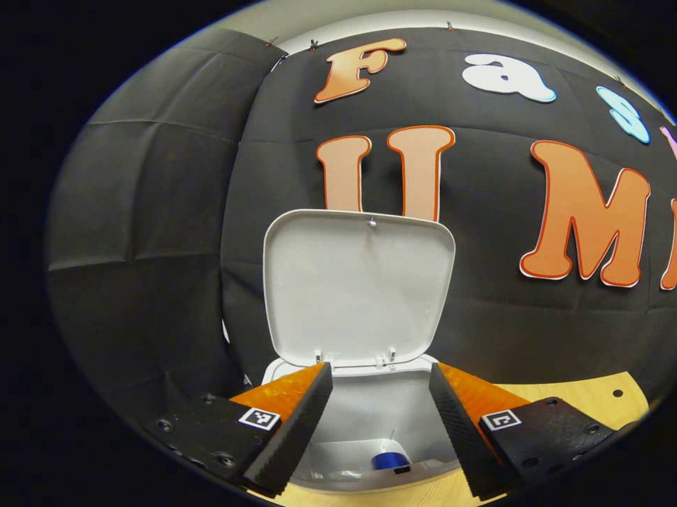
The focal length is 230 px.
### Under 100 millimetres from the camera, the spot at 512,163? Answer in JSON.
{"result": false}

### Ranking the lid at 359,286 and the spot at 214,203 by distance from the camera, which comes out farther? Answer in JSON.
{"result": "spot at 214,203"}

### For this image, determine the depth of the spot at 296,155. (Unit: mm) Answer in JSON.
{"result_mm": 629}

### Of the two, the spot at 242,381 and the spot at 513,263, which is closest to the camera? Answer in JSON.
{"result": "spot at 513,263"}

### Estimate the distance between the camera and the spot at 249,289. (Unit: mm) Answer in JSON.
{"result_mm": 703}

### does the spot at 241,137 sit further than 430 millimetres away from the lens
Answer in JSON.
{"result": true}

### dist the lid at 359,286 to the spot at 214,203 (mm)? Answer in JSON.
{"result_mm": 634}

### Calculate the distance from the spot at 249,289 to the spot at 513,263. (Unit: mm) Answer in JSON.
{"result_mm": 751}

